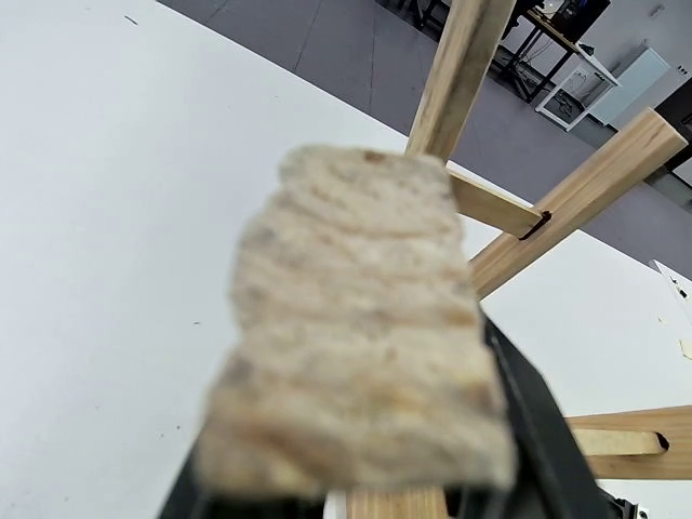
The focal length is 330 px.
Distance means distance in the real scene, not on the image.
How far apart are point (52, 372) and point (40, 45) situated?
305 mm

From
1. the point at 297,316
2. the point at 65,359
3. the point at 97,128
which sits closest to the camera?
the point at 297,316

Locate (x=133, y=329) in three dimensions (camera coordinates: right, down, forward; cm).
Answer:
(-14.6, 3.4, 21.5)

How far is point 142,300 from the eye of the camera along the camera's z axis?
226 mm

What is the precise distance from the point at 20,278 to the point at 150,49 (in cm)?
28.5

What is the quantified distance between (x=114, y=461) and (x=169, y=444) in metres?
0.03

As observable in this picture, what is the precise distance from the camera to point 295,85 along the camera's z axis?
16.84 inches

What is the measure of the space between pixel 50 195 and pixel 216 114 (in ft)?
0.58

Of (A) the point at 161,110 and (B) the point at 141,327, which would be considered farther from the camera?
(A) the point at 161,110

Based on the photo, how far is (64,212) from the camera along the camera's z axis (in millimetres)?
231

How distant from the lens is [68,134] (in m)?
0.26

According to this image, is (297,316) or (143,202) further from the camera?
(143,202)

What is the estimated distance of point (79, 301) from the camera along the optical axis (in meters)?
0.21

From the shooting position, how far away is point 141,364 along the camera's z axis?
20.7 cm

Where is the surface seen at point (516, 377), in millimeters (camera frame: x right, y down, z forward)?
(31, 19, 63)

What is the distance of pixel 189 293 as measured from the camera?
242 mm

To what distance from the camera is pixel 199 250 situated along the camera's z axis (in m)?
0.26

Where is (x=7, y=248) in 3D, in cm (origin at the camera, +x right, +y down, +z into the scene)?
(-22.1, -1.8, 20.5)

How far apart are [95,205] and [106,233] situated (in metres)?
0.03

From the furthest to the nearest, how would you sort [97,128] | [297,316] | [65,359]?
[97,128] → [65,359] → [297,316]

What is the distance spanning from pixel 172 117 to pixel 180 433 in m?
0.29

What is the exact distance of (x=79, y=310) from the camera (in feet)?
0.68

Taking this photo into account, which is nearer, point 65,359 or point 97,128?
point 65,359
